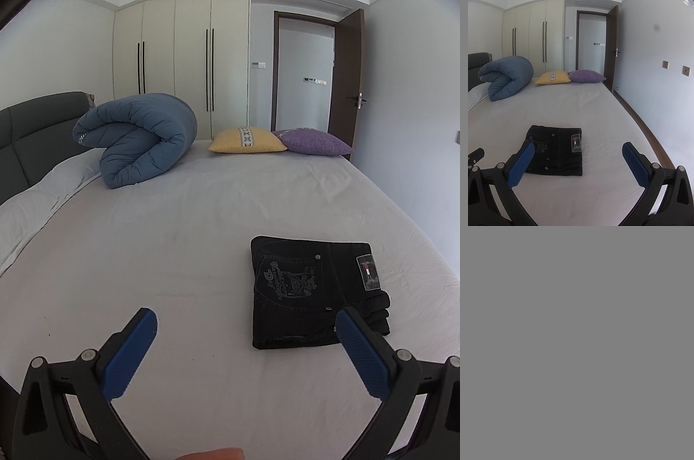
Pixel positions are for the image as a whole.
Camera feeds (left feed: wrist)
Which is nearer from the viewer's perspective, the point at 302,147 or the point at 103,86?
the point at 302,147

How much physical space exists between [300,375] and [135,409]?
0.896ft

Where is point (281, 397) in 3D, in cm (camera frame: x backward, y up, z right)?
(-25.0, -25.1, 7.4)

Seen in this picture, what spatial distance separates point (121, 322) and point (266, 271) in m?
0.327

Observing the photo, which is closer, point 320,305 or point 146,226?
point 320,305

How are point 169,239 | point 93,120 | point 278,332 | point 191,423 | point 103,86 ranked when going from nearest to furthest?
point 191,423 < point 278,332 < point 169,239 < point 93,120 < point 103,86

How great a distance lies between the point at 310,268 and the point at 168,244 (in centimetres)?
38.0

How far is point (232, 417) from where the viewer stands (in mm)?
228

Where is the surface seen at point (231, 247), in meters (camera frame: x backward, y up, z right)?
(-0.569, -0.047, 0.004)

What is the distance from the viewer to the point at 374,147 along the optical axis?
1.909 metres

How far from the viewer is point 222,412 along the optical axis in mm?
237

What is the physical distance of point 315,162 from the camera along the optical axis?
3.773 feet

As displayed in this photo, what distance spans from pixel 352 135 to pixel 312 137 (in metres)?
1.414

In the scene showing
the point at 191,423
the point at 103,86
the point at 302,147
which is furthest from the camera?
the point at 103,86

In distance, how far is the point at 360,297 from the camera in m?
0.343

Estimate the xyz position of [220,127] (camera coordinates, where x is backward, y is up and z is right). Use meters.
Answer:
(-2.690, 1.360, -0.141)

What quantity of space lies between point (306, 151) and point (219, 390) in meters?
1.324

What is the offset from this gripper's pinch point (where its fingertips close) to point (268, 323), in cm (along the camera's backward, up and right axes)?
(-21.9, -11.9, 5.6)

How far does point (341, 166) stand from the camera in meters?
1.108

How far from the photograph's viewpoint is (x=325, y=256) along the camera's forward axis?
0.446 metres

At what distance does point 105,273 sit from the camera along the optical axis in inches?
19.89

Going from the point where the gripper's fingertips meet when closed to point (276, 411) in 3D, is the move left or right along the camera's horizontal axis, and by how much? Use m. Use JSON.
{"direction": "right", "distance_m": 0.055}

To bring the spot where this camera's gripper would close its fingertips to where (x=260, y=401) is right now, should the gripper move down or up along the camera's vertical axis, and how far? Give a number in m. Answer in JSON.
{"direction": "down", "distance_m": 0.212}

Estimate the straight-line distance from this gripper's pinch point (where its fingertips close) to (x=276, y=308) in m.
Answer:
0.272

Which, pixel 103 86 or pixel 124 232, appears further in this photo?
pixel 103 86

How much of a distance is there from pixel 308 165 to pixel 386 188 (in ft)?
4.559

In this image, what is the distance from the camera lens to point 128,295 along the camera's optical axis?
1.450ft
